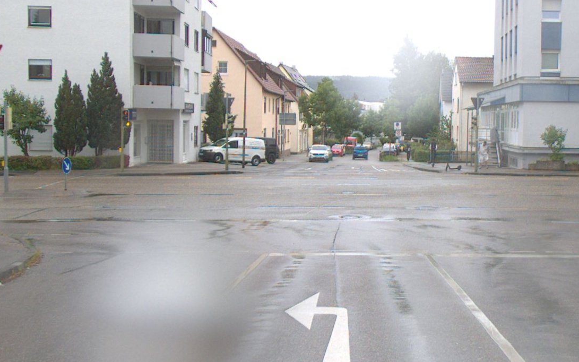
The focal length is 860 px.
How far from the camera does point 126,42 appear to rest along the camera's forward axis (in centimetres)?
4840

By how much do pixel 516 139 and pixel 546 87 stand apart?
181 inches

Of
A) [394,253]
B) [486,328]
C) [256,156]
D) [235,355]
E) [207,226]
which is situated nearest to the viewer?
[235,355]

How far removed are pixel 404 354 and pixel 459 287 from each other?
13.2 feet

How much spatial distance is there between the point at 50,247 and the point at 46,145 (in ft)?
104

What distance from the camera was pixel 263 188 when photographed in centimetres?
3513

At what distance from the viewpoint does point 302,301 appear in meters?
9.94

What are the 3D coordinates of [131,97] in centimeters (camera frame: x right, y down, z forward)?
(-871, -442, 4870)

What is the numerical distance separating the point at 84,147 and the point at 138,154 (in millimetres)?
5583

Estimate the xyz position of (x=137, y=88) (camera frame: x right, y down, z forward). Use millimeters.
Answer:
(-8457, -4927, 49264)

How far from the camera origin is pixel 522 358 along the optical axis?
689 centimetres

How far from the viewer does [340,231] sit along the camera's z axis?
21.0 meters

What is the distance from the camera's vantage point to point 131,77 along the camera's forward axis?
160 ft

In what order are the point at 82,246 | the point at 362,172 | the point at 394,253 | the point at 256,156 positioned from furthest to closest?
the point at 256,156, the point at 362,172, the point at 82,246, the point at 394,253

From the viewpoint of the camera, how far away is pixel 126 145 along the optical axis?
47226mm

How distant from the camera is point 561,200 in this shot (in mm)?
29249

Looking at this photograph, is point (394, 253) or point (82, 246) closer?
point (394, 253)

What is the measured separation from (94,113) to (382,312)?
3954 cm

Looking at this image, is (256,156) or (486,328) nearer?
(486,328)

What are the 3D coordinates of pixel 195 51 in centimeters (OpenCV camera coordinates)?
(-625, -822, 5805)

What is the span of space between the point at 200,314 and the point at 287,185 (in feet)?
88.7

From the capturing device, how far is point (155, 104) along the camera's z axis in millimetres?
49319

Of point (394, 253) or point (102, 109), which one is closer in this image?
point (394, 253)
